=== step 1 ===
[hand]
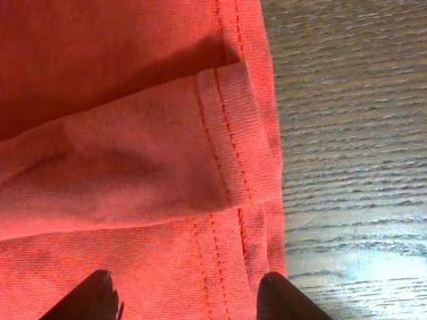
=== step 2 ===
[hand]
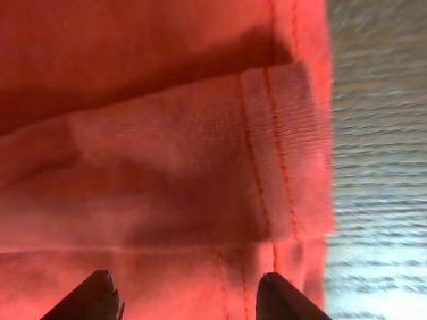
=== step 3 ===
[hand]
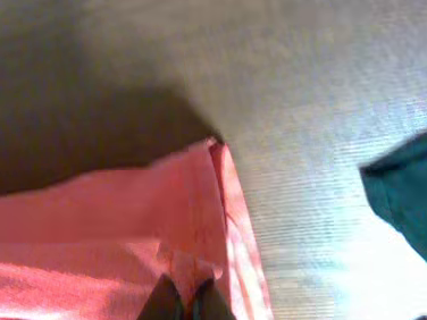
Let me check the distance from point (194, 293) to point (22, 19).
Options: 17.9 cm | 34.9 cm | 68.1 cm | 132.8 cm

17.9 cm

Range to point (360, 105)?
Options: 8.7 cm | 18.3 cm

18.3 cm

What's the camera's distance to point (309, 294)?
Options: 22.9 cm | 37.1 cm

22.9 cm

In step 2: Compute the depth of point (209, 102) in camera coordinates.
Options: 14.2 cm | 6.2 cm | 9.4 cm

9.4 cm

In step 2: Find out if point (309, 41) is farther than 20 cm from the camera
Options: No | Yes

No

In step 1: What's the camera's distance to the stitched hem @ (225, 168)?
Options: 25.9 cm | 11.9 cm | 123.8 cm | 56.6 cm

11.9 cm

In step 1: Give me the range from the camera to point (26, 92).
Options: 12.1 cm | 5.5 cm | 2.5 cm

12.1 cm

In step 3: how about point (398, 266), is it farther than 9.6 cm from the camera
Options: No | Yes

Yes

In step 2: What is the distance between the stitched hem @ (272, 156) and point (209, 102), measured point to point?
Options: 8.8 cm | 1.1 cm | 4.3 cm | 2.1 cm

2.1 cm

